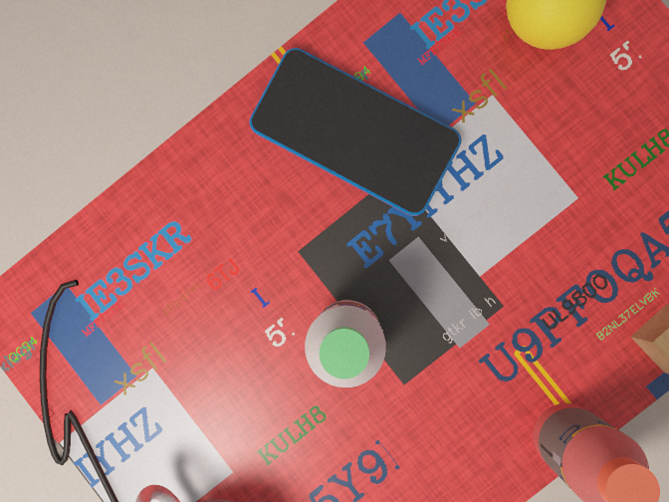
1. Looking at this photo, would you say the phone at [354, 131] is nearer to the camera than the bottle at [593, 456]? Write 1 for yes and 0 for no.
0
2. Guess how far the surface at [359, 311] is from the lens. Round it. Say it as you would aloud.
sixteen inches
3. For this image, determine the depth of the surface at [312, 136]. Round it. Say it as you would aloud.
nineteen inches
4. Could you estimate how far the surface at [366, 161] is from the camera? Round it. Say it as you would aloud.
nineteen inches
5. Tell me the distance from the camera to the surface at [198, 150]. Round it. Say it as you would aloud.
nineteen inches
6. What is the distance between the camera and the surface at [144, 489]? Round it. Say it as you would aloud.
seventeen inches
